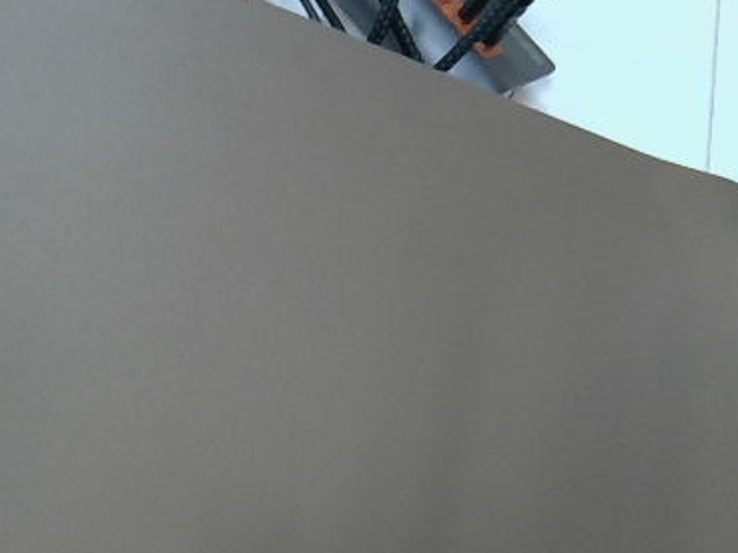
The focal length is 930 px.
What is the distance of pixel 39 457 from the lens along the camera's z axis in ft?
0.763

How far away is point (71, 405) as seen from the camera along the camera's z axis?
0.242 metres

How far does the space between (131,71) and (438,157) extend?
0.104m

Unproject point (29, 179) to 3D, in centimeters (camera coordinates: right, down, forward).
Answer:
(-10.0, -2.9, 27.0)

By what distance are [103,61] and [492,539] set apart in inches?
7.46

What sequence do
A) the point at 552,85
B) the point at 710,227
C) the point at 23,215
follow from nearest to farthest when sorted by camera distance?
the point at 23,215, the point at 710,227, the point at 552,85

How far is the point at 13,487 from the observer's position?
22.7 cm

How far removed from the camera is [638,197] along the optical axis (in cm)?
34.2

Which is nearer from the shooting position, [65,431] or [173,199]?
[65,431]

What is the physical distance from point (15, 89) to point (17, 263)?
61 mm

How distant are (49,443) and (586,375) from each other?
0.165 meters

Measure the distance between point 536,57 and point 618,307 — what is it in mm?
175

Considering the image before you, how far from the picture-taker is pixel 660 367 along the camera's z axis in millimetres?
311

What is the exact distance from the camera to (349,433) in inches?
10.41

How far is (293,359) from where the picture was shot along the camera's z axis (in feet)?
0.884

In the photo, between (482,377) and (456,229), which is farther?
(456,229)

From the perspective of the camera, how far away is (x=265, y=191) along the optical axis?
11.53 inches

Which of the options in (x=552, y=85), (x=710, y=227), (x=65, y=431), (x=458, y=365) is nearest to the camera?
(x=65, y=431)

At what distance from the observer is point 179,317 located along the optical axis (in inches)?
10.40

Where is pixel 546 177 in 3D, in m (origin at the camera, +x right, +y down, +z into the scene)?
(0.060, -0.034, 0.331)

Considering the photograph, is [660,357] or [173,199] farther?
[660,357]

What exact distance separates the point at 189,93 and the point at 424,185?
0.082 meters

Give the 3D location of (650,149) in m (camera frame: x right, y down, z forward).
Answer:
(0.136, -0.061, 0.478)
